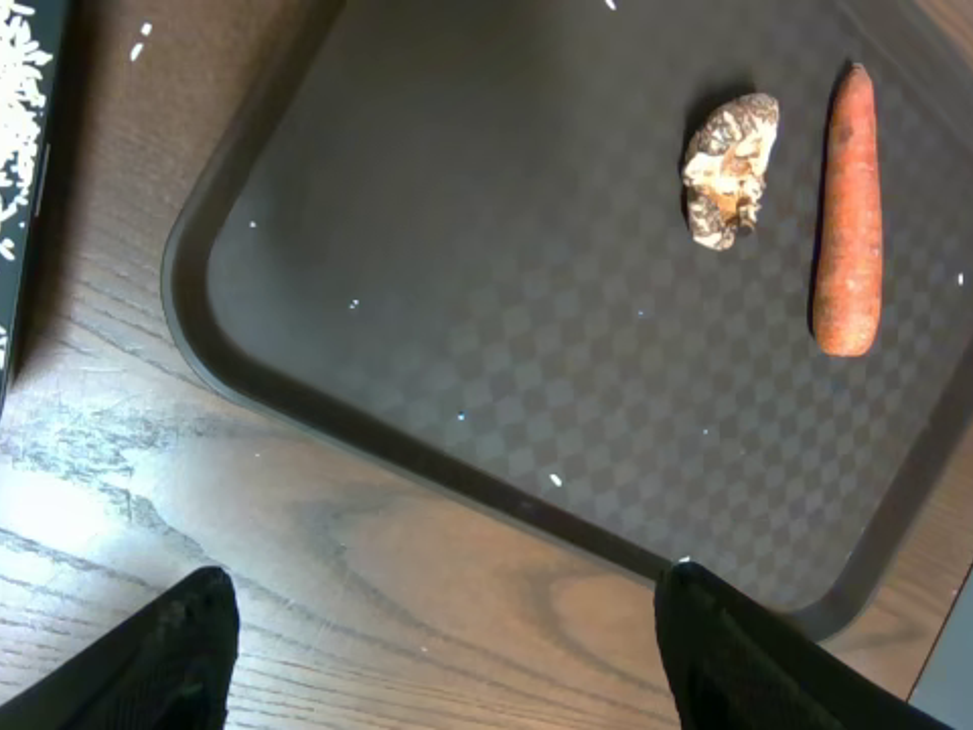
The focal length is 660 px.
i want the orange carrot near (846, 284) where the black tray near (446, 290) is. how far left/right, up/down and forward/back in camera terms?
7.5 inches to the left, 0.3 inches down, 1.7 inches back.
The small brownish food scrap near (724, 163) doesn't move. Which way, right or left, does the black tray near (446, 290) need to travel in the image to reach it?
Right.
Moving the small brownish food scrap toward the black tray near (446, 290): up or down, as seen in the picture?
Down.
